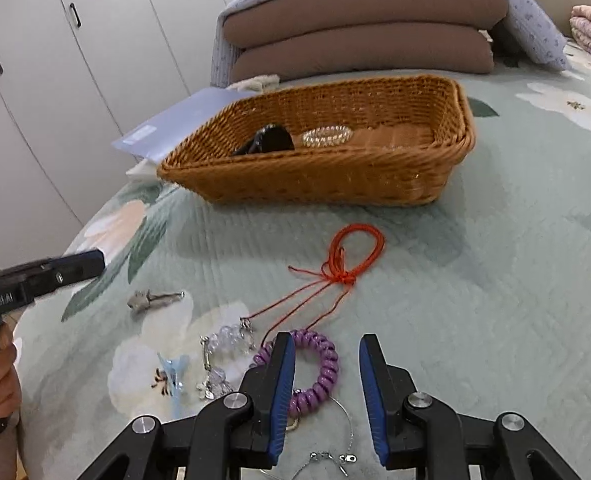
Between pixel [101, 327] and pixel [448, 350], which is nearer the lens?
pixel [448, 350]
Please tell me the depth of pixel [134, 96] as seen from the camera. Answer in centimeters. Number only.
107.1
Please report the distance between the lens and pixel [301, 263]. Answer in centimeters. Number only.
22.1
Give an estimate of the distance between pixel [101, 327] and pixel [134, 96]. Answer in centimeters. Number only.
118.6
